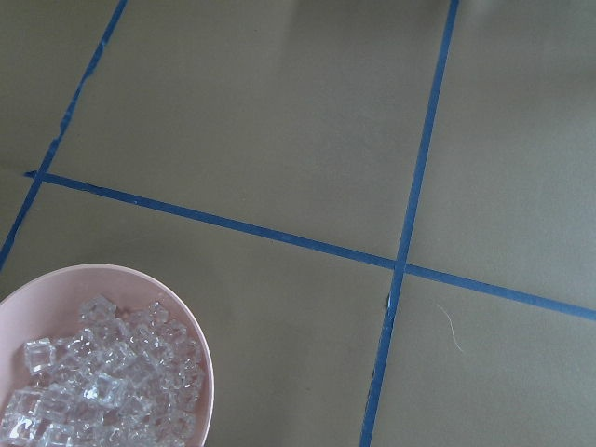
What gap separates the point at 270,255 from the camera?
44.8cm

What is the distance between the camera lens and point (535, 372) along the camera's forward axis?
0.415 meters

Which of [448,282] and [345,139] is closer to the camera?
[448,282]

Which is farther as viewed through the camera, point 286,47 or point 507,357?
point 286,47

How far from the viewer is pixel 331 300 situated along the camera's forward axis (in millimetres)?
435

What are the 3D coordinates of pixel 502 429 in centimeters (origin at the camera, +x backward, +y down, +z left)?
(-40.1, 19.4, -19.0)

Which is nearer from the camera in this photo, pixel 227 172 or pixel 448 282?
pixel 448 282

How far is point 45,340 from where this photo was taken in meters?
0.385

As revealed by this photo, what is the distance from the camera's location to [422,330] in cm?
42.7

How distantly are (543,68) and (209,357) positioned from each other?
1.622ft

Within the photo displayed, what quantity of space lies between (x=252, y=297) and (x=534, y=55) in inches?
17.24

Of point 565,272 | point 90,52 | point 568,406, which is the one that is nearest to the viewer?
point 568,406

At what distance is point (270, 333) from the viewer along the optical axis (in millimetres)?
426

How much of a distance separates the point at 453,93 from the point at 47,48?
489mm

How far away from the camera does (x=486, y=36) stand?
0.524 meters

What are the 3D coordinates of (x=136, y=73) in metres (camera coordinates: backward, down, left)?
(-0.510, -0.177, 0.193)

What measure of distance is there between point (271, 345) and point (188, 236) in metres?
0.143

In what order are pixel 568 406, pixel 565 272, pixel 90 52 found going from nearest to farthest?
pixel 568 406 → pixel 565 272 → pixel 90 52

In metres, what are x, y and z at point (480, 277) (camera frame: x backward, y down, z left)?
(-0.441, 0.056, -0.186)

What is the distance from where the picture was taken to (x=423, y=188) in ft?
1.537

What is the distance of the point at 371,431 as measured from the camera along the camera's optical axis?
15.79 inches

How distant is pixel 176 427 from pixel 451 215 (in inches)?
13.24

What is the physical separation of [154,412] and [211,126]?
0.299 m
